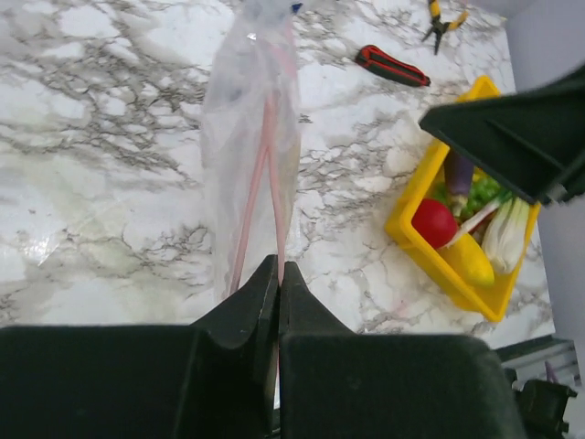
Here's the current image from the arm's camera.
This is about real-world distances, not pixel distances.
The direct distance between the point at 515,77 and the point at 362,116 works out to 51.4 cm.
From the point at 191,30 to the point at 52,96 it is 18.6 cm.
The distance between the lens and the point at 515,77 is 82.7 cm.
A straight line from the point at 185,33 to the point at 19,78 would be 19.1 cm long.
